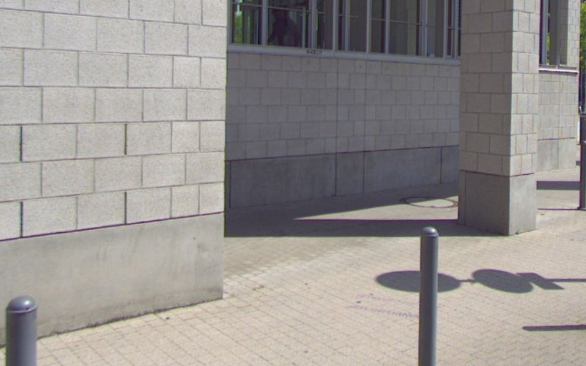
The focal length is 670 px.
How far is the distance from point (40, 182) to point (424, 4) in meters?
7.52

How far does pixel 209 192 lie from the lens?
7.52 meters

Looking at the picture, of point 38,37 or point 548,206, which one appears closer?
point 38,37

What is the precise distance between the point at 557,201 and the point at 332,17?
145 inches

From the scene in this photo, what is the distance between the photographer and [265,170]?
7.98 metres

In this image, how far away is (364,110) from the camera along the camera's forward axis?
8.88m

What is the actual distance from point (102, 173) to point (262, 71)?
4006mm

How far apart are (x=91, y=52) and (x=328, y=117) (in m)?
4.91

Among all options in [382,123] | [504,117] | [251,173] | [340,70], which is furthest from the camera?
[382,123]

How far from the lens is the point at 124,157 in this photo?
4085mm

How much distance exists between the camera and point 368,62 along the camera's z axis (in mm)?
8817

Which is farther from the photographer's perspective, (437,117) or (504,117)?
(437,117)

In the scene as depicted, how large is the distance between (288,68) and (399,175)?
2.43 m

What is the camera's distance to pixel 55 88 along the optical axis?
12.5 ft

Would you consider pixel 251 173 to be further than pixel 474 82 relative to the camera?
Yes

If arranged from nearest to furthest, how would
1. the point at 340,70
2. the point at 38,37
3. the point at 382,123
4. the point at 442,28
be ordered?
the point at 38,37
the point at 340,70
the point at 382,123
the point at 442,28

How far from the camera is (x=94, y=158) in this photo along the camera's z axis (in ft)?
13.1

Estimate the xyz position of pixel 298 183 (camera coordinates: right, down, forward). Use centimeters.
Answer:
(8, -1, 826)

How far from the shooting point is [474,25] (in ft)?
22.3

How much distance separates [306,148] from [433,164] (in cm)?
241

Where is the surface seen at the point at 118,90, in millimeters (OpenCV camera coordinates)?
(-1039, -537, 4040)

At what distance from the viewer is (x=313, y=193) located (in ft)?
27.7

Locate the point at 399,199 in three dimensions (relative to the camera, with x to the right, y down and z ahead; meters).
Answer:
(1.33, 0.19, 8.38)
